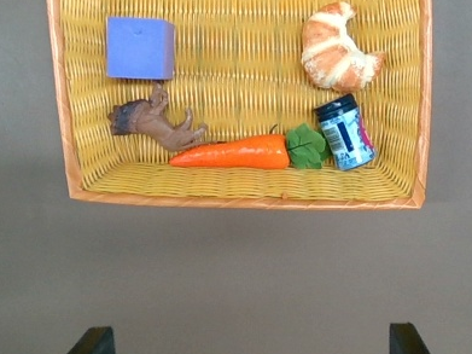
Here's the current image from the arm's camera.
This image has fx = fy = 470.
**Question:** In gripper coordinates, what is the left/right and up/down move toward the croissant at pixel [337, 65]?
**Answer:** The alignment correction needed for the croissant at pixel [337, 65] in gripper coordinates is 2.8 inches right and 4.8 inches up.

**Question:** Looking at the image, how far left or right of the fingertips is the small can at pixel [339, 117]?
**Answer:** 2.9 inches right to line up with the small can at pixel [339, 117].

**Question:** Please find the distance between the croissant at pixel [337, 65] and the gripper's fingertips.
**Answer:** The gap is 15.1 inches.

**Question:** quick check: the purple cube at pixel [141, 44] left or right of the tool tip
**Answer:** My answer: left.

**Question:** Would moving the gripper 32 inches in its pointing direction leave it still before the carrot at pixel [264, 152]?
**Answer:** no

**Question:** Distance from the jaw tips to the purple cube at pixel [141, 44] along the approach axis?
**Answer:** Close to 13.5 inches.

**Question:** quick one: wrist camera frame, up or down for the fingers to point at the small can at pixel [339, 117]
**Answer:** Up, toward the small can at pixel [339, 117].

